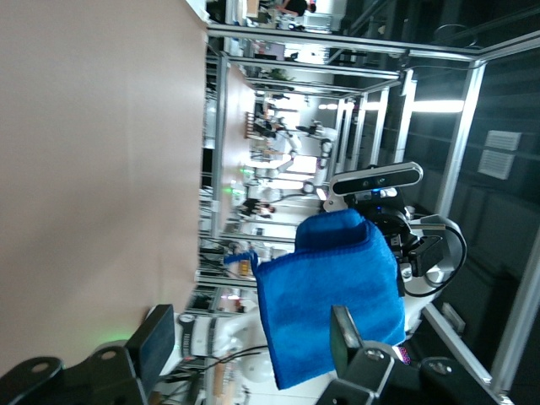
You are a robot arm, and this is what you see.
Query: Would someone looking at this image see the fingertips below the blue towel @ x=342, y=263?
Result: yes
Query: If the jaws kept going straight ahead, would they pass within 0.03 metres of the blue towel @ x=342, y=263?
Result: no
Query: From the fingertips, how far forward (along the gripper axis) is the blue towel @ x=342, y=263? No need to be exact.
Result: 0.07 metres
